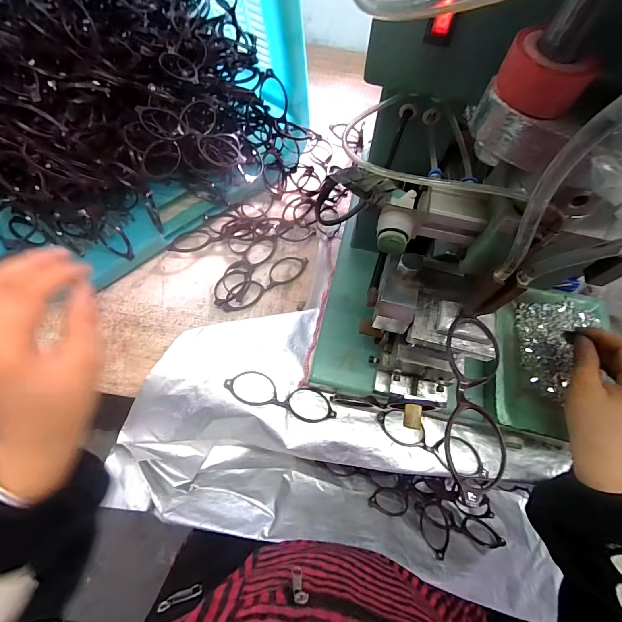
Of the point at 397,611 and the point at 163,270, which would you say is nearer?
the point at 397,611

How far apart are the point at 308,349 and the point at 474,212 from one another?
1.029 ft

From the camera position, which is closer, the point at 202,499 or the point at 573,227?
the point at 573,227

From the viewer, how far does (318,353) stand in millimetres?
431

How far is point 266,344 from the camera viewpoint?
1.527 ft

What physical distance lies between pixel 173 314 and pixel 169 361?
3.81 inches

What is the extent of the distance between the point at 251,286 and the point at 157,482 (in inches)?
11.46

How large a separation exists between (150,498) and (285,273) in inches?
13.93

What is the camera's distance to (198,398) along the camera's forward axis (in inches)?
17.09

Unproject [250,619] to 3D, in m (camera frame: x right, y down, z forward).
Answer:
(-0.041, 0.211, 0.237)

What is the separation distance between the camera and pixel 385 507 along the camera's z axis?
48.5 centimetres

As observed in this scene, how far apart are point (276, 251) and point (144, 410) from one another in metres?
0.31

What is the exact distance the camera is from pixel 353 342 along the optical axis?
1.414ft

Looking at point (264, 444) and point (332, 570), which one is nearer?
point (332, 570)

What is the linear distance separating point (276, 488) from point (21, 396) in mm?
316

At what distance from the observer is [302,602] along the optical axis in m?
0.25

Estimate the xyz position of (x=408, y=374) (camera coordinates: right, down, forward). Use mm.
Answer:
(117, 73, 384)

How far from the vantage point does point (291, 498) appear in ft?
1.48

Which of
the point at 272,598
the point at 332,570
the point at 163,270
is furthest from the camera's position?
the point at 163,270

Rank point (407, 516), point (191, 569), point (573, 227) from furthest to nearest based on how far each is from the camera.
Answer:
point (407, 516), point (191, 569), point (573, 227)

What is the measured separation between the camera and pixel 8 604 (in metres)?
0.26

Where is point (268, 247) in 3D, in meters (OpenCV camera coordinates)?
(-0.071, -0.112, 0.557)

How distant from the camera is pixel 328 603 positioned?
0.26m
